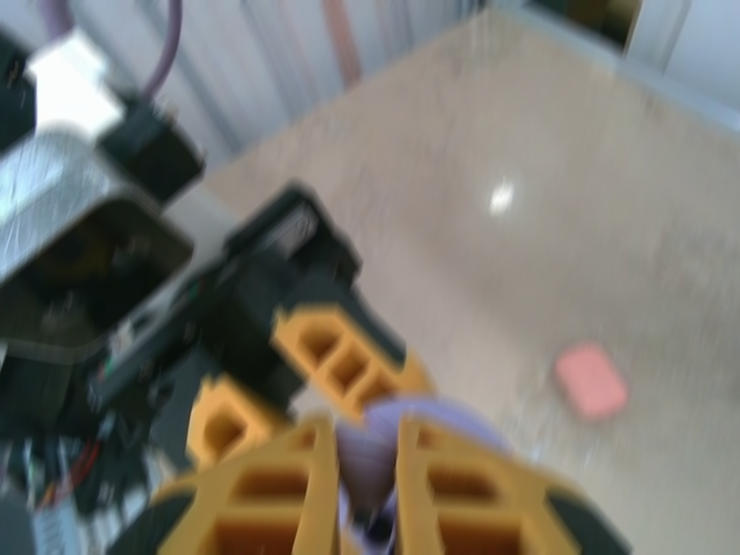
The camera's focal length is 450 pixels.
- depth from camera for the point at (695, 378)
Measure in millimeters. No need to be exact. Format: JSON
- {"result_mm": 386}
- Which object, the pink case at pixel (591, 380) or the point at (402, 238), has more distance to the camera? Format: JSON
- {"result": "point at (402, 238)"}
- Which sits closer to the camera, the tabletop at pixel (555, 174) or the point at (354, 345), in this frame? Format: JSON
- {"result": "point at (354, 345)"}
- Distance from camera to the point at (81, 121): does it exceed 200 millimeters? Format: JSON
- {"result": false}
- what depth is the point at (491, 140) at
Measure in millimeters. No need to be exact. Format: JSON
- {"result_mm": 569}
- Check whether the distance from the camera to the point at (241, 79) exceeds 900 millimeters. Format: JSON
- {"result": false}
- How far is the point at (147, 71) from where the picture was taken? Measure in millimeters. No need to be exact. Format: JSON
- {"result_mm": 578}
